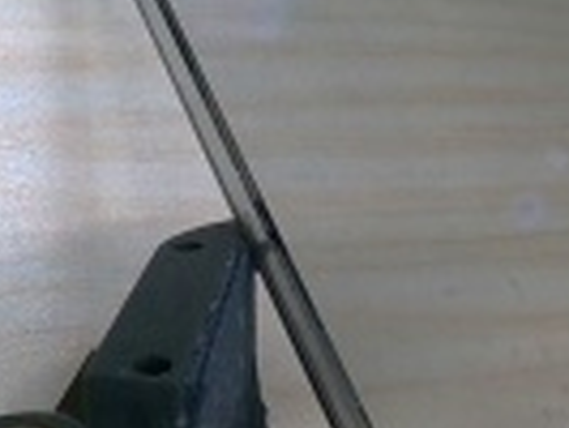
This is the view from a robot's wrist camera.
<question>What distance is the lid seen at (502, 151) from the camera at? No need to be exact. Reply in plain English.</question>
<answer>Its depth is about 16 cm.</answer>
<question>How far is the spot at pixel (536, 306) from where the picture was taken? No need to be exact. Reply in plain English.</question>
<answer>Approximately 15 cm.</answer>
<question>Which one is more distant from the lens: the spot at pixel (331, 87) or the spot at pixel (10, 23)? Reply in plain English.</question>
<answer>The spot at pixel (331, 87) is more distant.</answer>
<question>How far is the lid seen at (502, 151) from the spot at pixel (331, 87)? No need to be exact. Reply in plain English.</question>
<answer>Best guess: 4 cm.</answer>
<question>camera to the spot at pixel (301, 400) distance pls
No need to be exact. Reply in plain English.</question>
<answer>12 cm.</answer>
